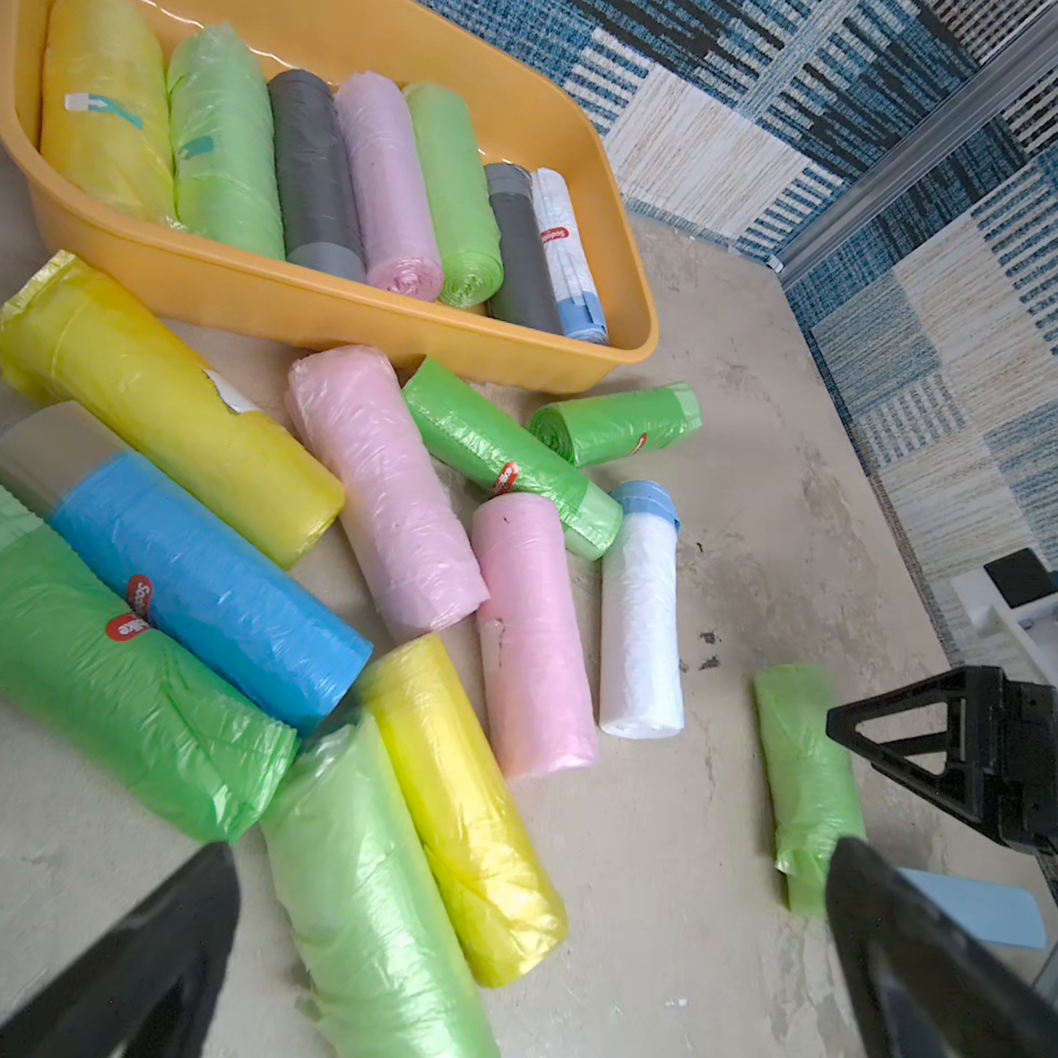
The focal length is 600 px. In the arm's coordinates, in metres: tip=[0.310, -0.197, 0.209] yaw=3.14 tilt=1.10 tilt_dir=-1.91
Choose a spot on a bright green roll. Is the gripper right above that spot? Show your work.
Bright green roll: pixel (352, 880)
Spot straight below the gripper: (295, 885)
Error right in the picture ≈ 0.017 m
Error up in the picture ≈ 0.001 m
Picture right, in the arm's axes = (cos(yaw), sin(yaw)) = (cos(3.14), sin(3.14)) = (-1.000, 0.002)
Picture up, in the arm's axes = (-sin(yaw), cos(yaw)) = (-0.002, -1.000)
Move = error right × picture right + error up × picture up = 0.017 × (-1.000, 0.002) + 0.001 × (-0.002, -1.000) = (-0.017, -0.001) m
New position = tip + move = (0.310, -0.197) + (-0.017, -0.001) = (0.293, -0.198) m
Distance to move = √((-0.017)² + (-0.001)²) = 0.017 m
Lined up (within 0.02 m)? 0.017 < 0.02, so yes
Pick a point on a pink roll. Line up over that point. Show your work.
Pink roll: pixel (525, 618)
Spot straight below the gripper: (295, 885)
Error right in the picture ≈ 0.087 m
Error up in the picture ≈ 0.107 m
Picture right, in the arm's axes = (cos(yaw), sin(yaw)) = (cos(3.14), sin(3.14)) = (-1.000, 0.002)
Picture up, in the arm's axes = (-sin(yaw), cos(yaw)) = (-0.002, -1.000)
Move = error right × picture right + error up × picture up = 0.087 × (-1.000, 0.002) + 0.107 × (-0.002, -1.000) = (-0.087, -0.107) m
New position = tip + move = (0.310, -0.197) + (-0.087, -0.107) = (0.223, -0.304) m
Distance to move = √((-0.087)² + (-0.107)²) = 0.138 m
Lined up before the move (within 0.02 m)? 0.138 ≥ 0.02, so no
